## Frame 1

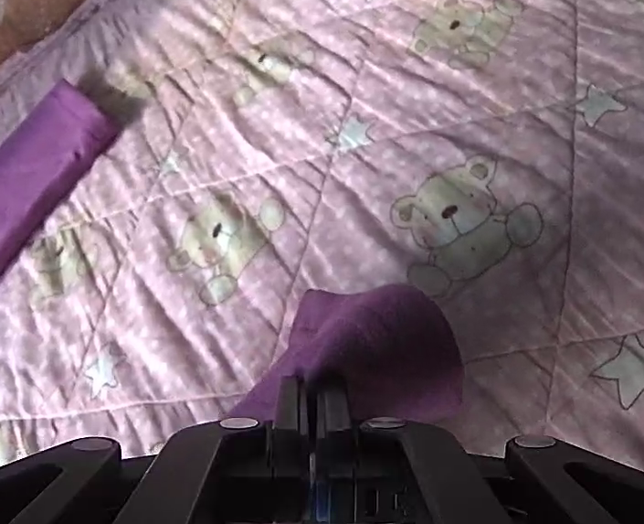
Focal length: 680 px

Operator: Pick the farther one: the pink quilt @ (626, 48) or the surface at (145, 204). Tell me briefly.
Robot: The surface at (145, 204), by depth.
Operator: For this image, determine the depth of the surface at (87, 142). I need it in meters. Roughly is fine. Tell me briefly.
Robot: 0.41 m or so.
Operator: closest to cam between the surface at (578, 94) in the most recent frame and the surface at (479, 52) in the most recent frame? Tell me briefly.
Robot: The surface at (578, 94) in the most recent frame is the nearer one.
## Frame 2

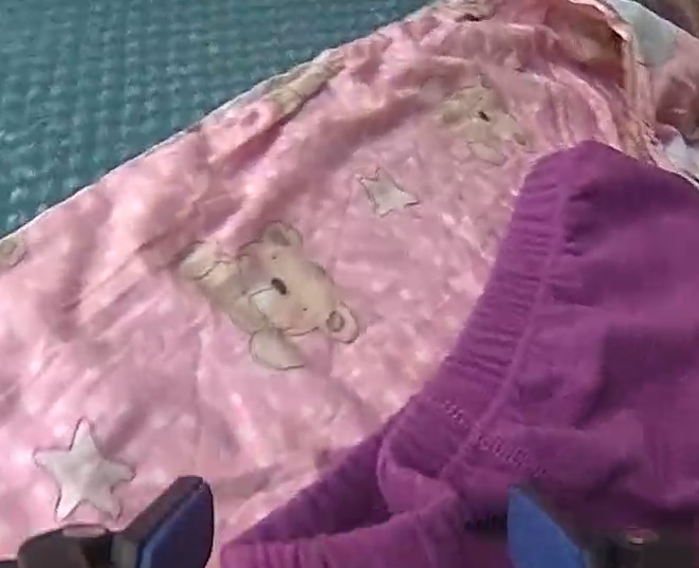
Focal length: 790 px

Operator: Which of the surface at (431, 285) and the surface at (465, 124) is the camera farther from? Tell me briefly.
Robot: The surface at (465, 124), it's more distant.
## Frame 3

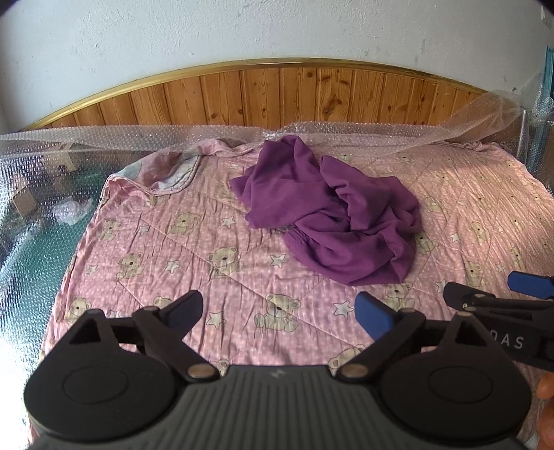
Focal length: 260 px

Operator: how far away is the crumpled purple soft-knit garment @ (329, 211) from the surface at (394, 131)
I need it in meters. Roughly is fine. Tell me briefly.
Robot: roughly 0.41 m
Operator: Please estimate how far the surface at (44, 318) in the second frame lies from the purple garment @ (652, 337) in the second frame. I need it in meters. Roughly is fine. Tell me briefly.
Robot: Around 0.22 m.
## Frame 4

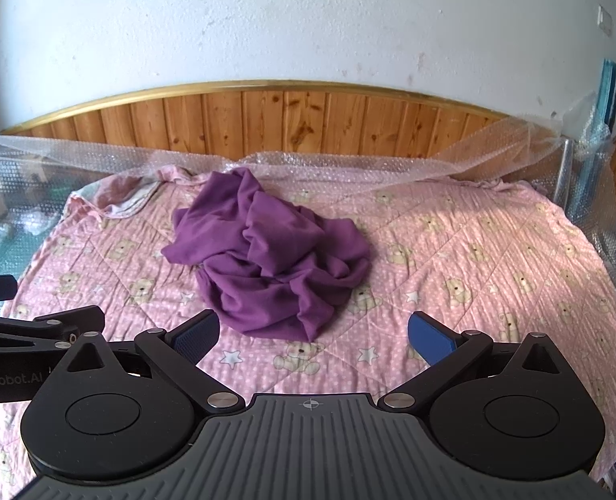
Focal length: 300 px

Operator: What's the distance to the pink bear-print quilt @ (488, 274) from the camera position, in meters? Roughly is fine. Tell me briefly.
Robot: About 0.48 m from the camera.
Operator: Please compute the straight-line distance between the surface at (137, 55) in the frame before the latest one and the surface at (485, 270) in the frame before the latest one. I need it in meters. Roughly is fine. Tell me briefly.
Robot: My estimate is 0.85 m.
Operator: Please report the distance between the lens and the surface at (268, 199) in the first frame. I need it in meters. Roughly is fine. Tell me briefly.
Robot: The depth is 0.33 m.
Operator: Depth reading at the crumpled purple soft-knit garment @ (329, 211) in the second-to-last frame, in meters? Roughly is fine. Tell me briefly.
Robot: The camera is 0.38 m from the crumpled purple soft-knit garment @ (329, 211) in the second-to-last frame.
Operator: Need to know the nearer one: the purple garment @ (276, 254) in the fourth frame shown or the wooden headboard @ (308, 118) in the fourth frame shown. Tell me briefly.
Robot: The purple garment, by the look of it.
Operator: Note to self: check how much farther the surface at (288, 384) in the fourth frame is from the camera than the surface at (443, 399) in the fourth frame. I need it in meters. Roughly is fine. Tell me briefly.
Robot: 0.27 m farther.
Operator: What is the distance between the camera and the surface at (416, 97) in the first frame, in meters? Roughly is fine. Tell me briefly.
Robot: The camera is 0.33 m from the surface at (416, 97) in the first frame.
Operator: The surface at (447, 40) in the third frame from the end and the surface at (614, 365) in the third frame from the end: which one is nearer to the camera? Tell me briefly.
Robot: It's the surface at (614, 365) in the third frame from the end.
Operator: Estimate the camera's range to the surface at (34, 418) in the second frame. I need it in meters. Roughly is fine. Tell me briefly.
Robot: Approximately 0.20 m.
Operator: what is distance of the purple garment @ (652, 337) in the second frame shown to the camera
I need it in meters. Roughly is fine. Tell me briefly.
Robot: Roughly 0.29 m from the viewpoint.
